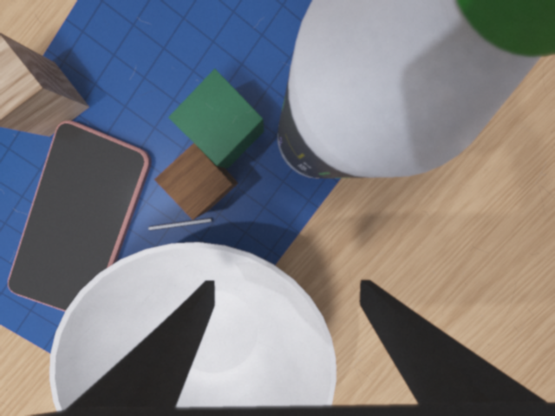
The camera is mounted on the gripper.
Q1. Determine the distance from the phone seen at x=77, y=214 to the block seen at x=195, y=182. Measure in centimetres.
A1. approx. 10.3 centimetres

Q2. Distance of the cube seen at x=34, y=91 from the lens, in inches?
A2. approx. 5.6 inches

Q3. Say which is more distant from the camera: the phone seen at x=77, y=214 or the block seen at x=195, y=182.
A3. the phone

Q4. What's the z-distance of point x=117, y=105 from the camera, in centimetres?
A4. approx. 18.1 centimetres

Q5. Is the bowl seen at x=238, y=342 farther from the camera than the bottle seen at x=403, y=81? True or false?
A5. true

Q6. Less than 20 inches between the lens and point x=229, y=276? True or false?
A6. true

